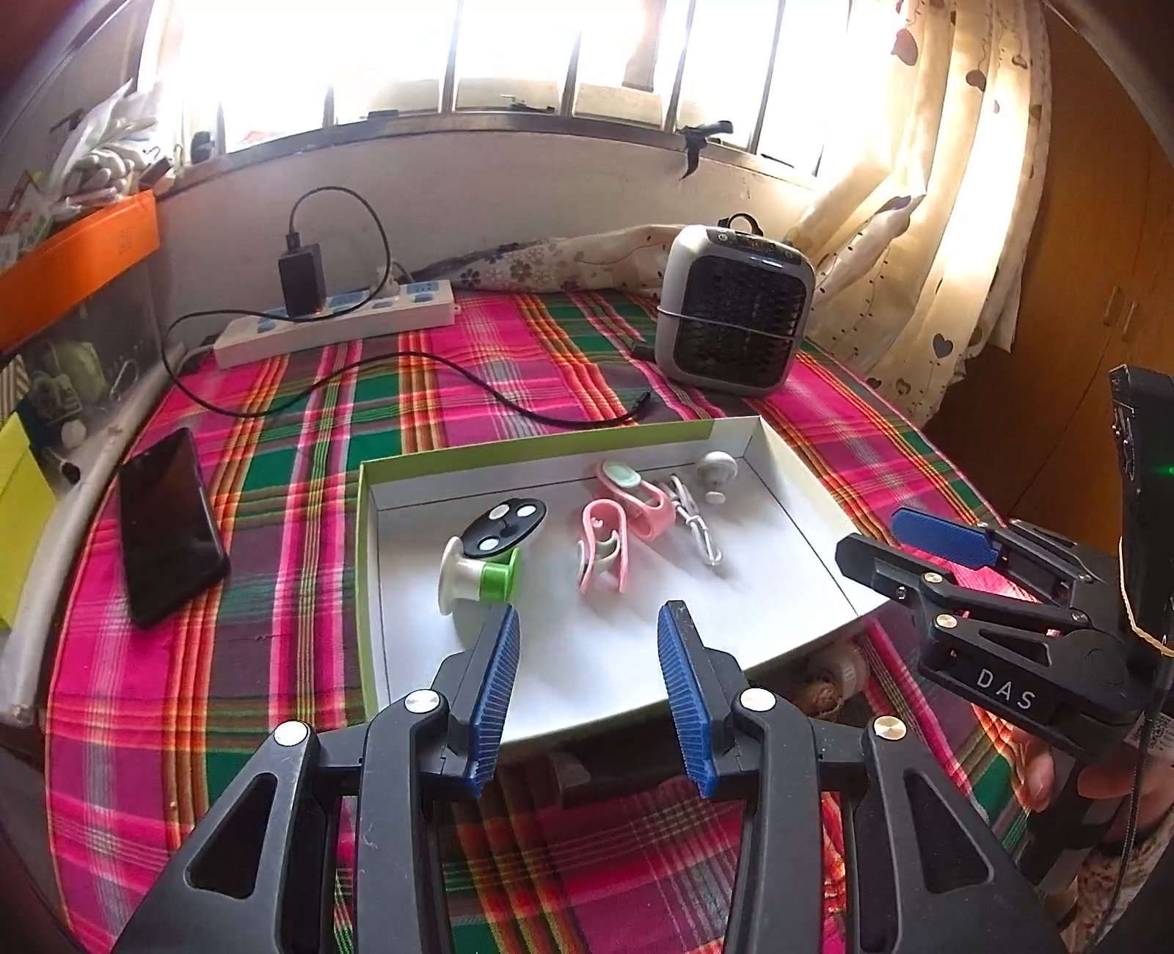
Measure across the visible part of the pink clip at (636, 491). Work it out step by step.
Real size ≈ 4.6 cm
Edge pixels: (617, 461), (662, 533)
Apparent size = √((662 - 617)² + (533 - 461)²) = 85 px
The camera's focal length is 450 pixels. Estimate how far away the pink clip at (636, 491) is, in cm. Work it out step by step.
Depth = focal length · real size / apparent size = 450 · 4.6 / 85 = 24.4 cm
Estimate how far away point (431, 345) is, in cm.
37.0
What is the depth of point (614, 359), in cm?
38.6
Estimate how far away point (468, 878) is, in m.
0.116
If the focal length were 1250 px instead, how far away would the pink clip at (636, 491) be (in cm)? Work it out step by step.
Depth = focal length · real size / apparent size = 1250 · 4.6 / 85 = 67.6 cm
